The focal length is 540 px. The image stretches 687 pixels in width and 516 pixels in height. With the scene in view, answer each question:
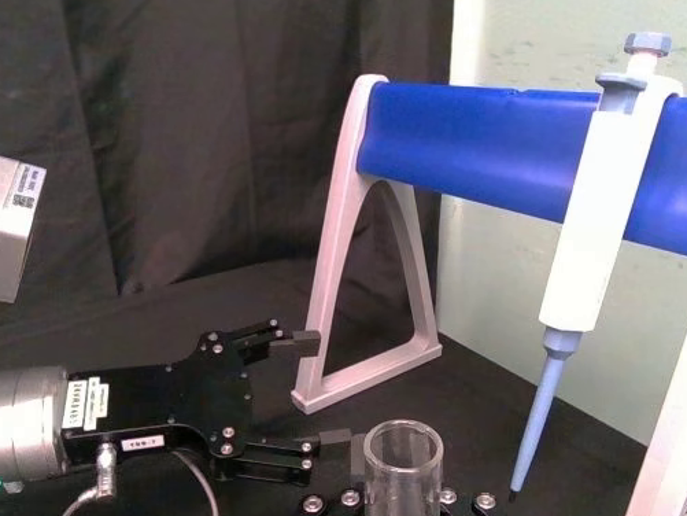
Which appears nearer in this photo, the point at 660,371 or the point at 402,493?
the point at 402,493

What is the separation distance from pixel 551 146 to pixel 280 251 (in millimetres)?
562

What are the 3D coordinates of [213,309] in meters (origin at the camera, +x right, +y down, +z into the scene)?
(-0.162, 0.064, 0.674)

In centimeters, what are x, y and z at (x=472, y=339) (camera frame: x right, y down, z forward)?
(25.0, 15.8, 103.7)

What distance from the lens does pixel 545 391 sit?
0.914 ft

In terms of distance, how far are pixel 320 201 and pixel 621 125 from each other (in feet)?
1.986

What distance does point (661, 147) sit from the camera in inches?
9.81

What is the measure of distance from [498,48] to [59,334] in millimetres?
709

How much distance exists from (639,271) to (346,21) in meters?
0.518

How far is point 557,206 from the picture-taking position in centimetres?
29.4

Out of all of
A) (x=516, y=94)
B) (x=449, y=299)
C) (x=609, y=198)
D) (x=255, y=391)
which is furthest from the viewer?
(x=449, y=299)

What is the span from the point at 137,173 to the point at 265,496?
45.1 centimetres

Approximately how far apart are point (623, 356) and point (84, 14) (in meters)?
0.811

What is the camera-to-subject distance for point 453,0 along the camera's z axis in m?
0.815

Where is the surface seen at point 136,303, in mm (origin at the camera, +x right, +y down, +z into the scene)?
(-264, 59, 691)

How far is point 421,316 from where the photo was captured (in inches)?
21.45

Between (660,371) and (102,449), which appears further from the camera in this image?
(660,371)

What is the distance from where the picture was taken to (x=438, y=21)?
811 millimetres

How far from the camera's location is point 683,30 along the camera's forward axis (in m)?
0.596

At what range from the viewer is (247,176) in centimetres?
75.0

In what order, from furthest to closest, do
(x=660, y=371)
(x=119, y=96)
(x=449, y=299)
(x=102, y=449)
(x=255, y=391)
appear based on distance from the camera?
(x=449, y=299), (x=660, y=371), (x=119, y=96), (x=255, y=391), (x=102, y=449)

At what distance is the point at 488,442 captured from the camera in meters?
0.441

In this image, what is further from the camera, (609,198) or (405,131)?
(405,131)
